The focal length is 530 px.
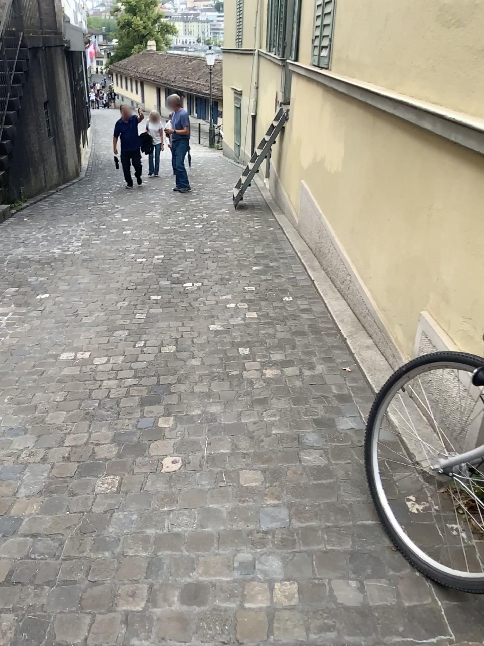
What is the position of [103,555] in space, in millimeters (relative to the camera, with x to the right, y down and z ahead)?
(-452, 785, 1758)

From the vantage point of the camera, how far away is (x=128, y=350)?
128 inches

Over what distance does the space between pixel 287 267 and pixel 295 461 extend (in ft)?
9.83

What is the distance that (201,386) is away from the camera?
2.80 metres

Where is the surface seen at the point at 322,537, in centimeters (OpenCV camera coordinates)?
(27, 75, 180)

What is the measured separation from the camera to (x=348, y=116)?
3.96 m

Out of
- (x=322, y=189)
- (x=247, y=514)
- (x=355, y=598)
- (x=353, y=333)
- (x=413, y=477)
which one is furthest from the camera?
(x=322, y=189)

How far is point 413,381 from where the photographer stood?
97.2 inches

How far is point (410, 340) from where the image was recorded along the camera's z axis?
2.58 meters

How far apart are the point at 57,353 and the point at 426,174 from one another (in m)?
2.28

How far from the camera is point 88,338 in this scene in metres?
3.44

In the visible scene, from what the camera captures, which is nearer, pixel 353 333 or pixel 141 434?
pixel 141 434

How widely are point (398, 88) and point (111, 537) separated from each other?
258 cm

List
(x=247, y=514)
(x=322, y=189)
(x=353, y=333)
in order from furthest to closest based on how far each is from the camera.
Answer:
1. (x=322, y=189)
2. (x=353, y=333)
3. (x=247, y=514)

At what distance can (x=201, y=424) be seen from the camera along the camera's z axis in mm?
2459

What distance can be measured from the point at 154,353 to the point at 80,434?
2.85ft

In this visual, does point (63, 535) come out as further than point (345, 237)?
No

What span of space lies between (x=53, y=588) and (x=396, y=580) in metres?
1.06

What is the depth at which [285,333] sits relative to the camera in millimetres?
3473

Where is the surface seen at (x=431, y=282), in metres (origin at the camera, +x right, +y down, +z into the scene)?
(0.84, -0.15, 2.38)

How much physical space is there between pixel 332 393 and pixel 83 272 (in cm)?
298

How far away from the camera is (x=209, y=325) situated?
11.8ft

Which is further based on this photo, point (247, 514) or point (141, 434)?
point (141, 434)
